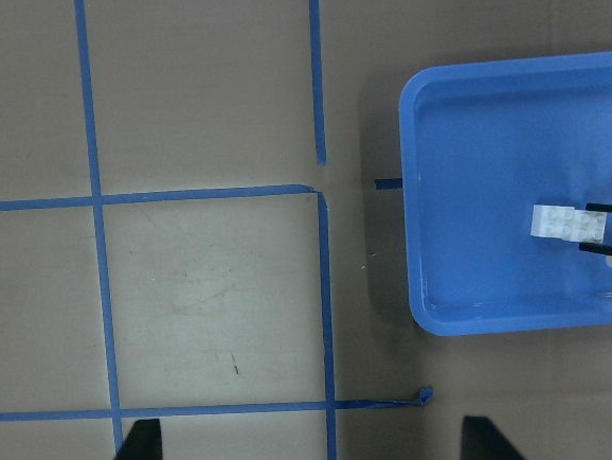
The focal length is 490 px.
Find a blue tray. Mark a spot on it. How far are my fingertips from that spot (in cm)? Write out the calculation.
Where the fingertips would meet: pixel (314, 423), depth ≈ 16.0 cm
Blue tray: pixel (502, 138), depth ≈ 50.7 cm
Forward = object depth - fingertip depth = 50.7 - 16.0 = 34.7 cm
Right of the fingertips ≈ 22.1 cm
Down from the fingertips ≈ -17.0 cm
Straight-line distance = √(forward² + right² + down²) = √(34.7² + 22.1² + (-17.0)²) = 44.5 cm
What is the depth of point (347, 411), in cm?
54.4
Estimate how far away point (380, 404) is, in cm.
54.2
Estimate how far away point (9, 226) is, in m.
0.532
